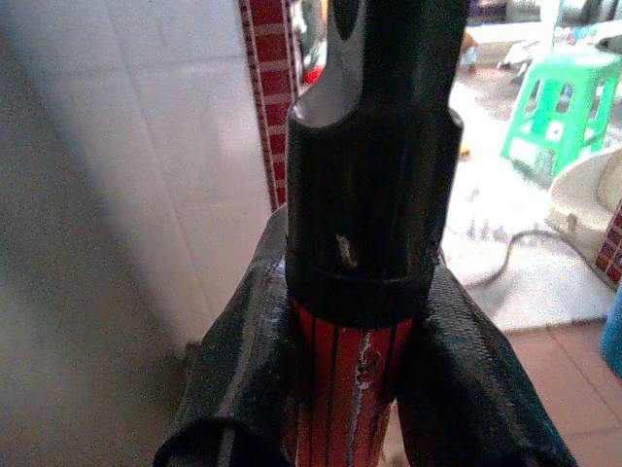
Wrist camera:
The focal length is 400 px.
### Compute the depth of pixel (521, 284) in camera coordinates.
Looks like 114.5 centimetres.

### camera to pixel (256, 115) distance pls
Estimated at 63.7 centimetres.

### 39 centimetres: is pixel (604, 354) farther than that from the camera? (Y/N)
Y

